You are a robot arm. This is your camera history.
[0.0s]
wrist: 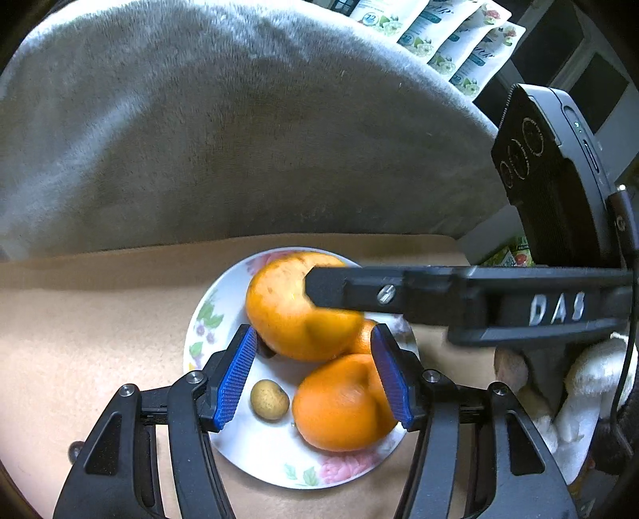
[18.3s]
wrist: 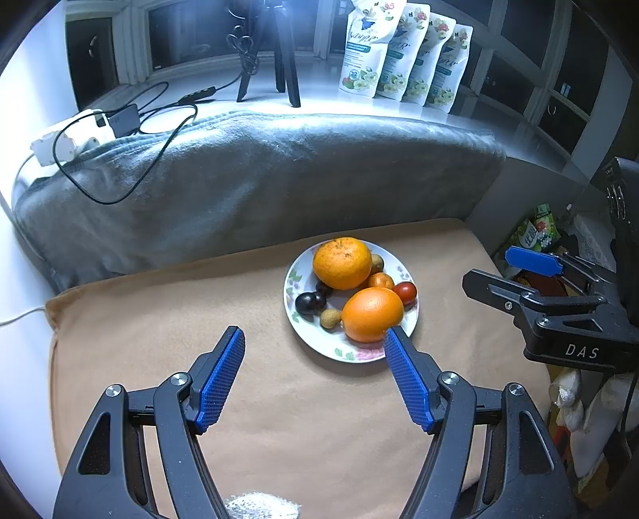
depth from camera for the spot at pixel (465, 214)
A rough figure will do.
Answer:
Approximately 425 mm.
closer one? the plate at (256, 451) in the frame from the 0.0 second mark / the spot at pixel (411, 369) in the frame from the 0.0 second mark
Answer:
The spot at pixel (411, 369) in the frame from the 0.0 second mark.
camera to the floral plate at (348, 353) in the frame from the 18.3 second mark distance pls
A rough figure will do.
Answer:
Approximately 260 mm.
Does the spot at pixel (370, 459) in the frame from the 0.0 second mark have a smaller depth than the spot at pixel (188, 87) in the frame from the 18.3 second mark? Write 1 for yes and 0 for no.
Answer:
1
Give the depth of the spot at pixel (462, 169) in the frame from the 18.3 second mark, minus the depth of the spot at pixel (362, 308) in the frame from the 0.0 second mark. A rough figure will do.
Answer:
234 mm.
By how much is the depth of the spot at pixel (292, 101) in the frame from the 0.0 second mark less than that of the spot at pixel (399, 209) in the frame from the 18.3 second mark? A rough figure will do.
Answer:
266 mm.
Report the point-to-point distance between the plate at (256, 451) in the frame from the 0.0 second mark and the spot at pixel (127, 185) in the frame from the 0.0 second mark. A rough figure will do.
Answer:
Approximately 165 mm.
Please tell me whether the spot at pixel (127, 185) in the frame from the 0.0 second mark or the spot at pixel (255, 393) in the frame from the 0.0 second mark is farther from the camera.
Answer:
The spot at pixel (255, 393) in the frame from the 0.0 second mark.
